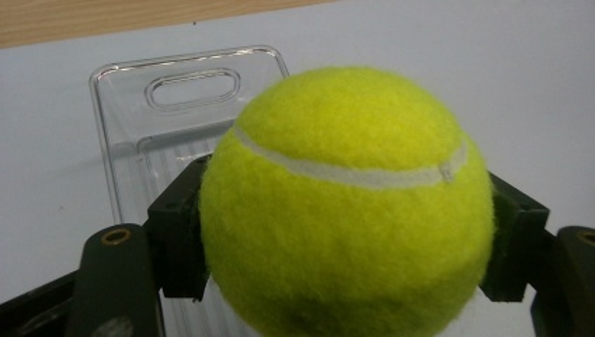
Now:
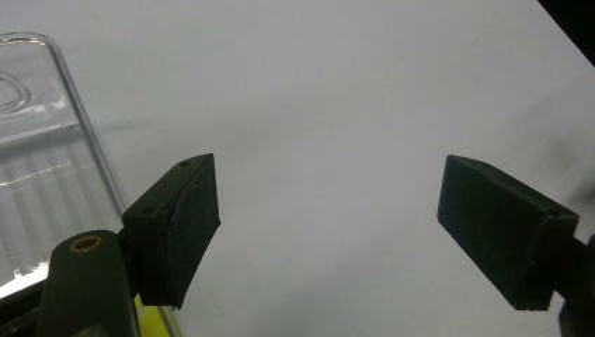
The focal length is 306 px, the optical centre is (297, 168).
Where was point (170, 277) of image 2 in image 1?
on the gripper
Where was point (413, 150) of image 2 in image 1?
[518, 171]
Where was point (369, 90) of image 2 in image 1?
[478, 113]
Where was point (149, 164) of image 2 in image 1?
hidden
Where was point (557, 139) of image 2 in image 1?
out of view
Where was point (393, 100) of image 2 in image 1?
[500, 123]
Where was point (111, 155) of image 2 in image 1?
hidden
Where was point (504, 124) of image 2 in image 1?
out of view
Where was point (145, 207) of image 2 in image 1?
on the gripper
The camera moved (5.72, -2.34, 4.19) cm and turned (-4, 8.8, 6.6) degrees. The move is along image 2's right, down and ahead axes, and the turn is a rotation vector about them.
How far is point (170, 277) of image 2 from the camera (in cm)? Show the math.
In image 1: it moves with the camera, so can't triangulate
Depth ≈ 6.8 cm
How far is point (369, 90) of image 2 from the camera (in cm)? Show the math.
In image 1: (478, 113)
Lens distortion: small
With the camera's turn undone = (478, 113) rotated by (4, -8.8, -6.6) degrees = (414, 79)
Shift in x = 414 - 369 = 45 px
Pixels from centre = 414 - 297 = 117 px
Depth = (focal length × move right - pixels from centre × move ahead) / shift = (306 × 5.72 - 117 × 4.19) / 45 = (1750.32 - 490.23) / 45 = 1260.09 / 45 = 28.0 cm
